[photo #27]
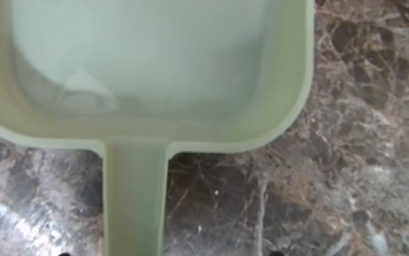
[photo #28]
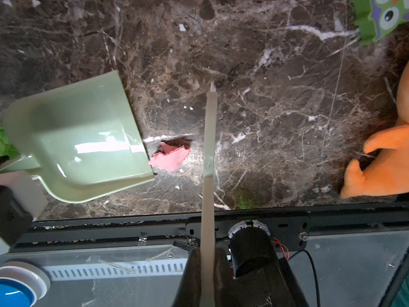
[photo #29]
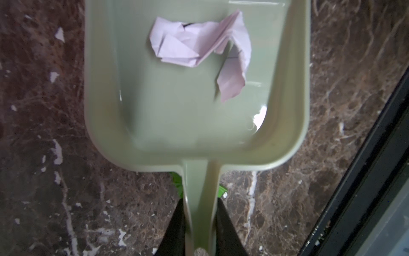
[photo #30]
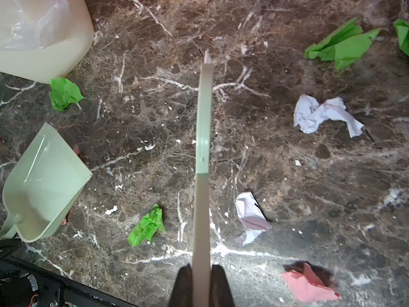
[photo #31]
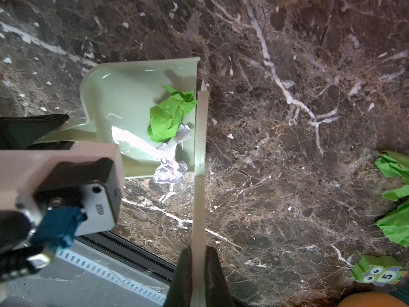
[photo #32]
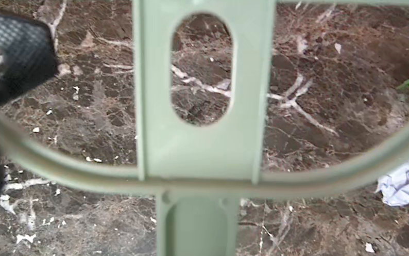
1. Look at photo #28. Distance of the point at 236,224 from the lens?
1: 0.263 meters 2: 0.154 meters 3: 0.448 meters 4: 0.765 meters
1
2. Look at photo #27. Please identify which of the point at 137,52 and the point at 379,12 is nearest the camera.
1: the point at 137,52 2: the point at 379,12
1
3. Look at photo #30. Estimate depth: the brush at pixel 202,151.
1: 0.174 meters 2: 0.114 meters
2
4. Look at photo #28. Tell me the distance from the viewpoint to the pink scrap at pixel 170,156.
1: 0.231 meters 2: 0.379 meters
1
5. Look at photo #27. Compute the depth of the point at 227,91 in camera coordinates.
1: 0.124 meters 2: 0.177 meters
1
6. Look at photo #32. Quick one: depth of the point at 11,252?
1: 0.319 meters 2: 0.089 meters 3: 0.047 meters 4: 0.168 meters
1
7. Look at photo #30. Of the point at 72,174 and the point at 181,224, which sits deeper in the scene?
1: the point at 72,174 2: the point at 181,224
2
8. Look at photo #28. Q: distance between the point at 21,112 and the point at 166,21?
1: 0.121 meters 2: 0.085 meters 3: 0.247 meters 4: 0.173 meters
4
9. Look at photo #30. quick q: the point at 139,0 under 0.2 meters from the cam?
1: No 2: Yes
1
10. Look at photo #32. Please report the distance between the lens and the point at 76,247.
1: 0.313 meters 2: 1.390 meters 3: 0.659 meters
1
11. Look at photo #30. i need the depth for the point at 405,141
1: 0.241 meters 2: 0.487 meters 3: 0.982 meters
1
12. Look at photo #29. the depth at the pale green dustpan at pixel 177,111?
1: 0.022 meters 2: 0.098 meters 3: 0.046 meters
2
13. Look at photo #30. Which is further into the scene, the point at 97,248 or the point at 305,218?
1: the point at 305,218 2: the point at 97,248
2
